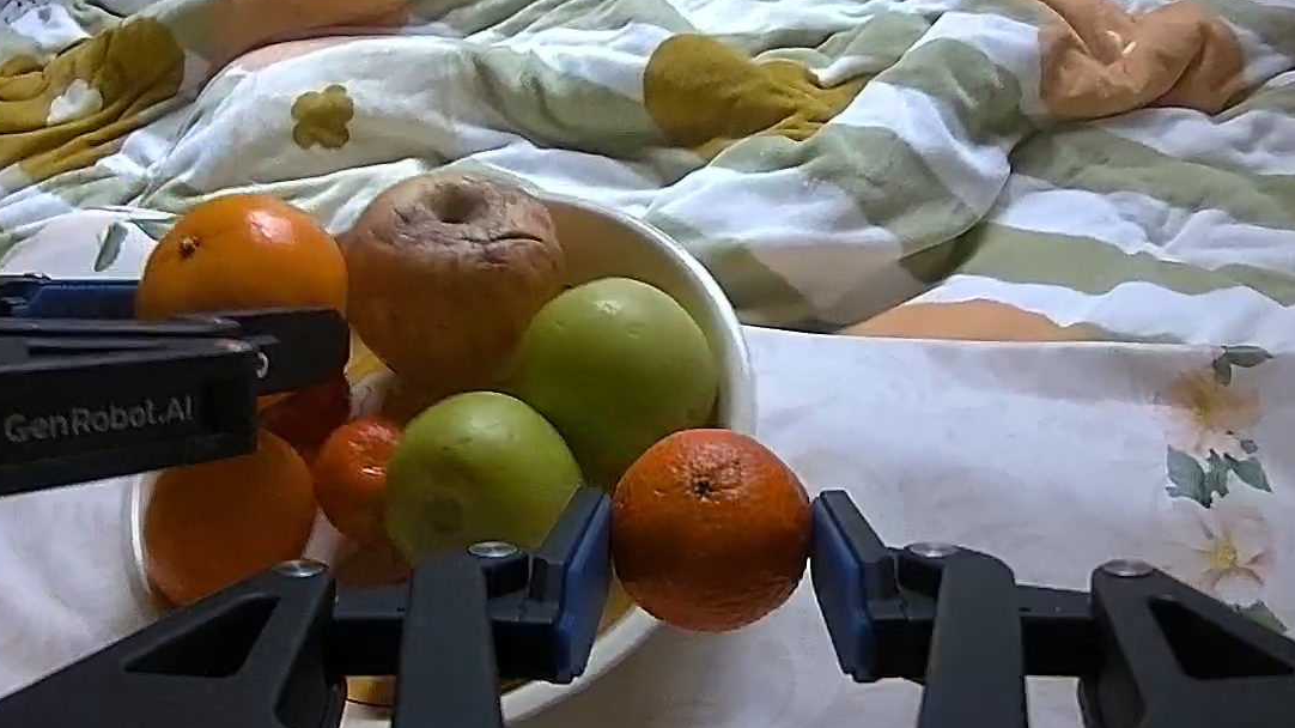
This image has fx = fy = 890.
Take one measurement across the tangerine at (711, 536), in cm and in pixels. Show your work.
Actual size ≈ 3.2 cm
Edges: (711, 429), (711, 631)
Size in pixels = 631 - 429 = 202 px
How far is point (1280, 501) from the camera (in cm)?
22.8
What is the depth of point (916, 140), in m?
0.575
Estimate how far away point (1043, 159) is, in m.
0.651
